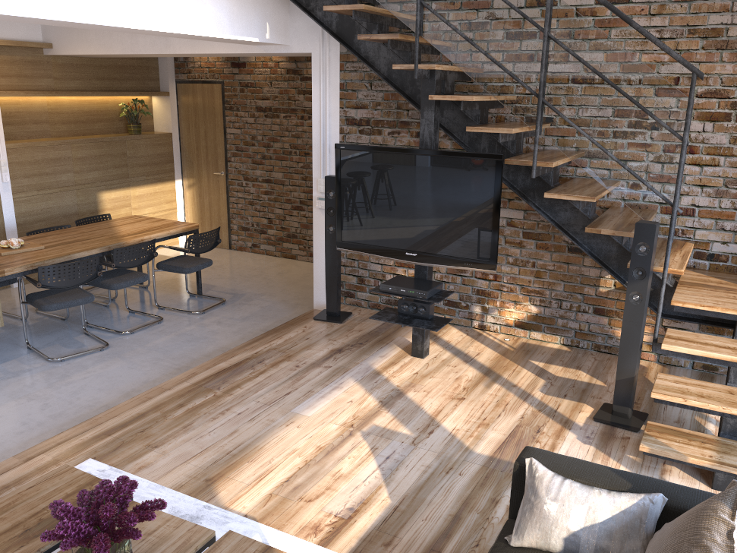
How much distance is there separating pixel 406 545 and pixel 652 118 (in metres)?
2.56

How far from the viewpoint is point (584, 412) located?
411cm

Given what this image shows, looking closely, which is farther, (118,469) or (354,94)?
(354,94)

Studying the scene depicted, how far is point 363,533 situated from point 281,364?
196 centimetres

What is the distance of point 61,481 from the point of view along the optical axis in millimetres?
2688

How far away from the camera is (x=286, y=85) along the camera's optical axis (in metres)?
7.93

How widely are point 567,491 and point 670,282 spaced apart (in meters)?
2.43

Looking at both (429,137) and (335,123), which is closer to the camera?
(429,137)

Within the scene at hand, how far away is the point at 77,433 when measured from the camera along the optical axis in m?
3.98

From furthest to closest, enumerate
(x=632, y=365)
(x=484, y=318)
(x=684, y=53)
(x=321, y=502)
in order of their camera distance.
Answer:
1. (x=484, y=318)
2. (x=684, y=53)
3. (x=632, y=365)
4. (x=321, y=502)

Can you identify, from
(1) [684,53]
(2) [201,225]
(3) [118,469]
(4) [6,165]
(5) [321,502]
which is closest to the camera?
(5) [321,502]

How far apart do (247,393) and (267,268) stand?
152 inches

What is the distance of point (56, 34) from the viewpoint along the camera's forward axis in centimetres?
708

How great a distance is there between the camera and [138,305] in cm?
662

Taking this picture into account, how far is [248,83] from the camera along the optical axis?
26.8ft

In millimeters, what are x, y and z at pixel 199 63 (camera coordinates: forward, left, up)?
(8471, 2112, 2655)

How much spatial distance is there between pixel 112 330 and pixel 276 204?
308cm

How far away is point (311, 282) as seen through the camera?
296 inches

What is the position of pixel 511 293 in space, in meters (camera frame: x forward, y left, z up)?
(5.31, -1.13, -0.14)

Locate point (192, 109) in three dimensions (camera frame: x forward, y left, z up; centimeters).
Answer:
(868, 225, 214)

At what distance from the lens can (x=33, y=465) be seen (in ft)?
11.3

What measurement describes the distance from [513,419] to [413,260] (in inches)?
49.9
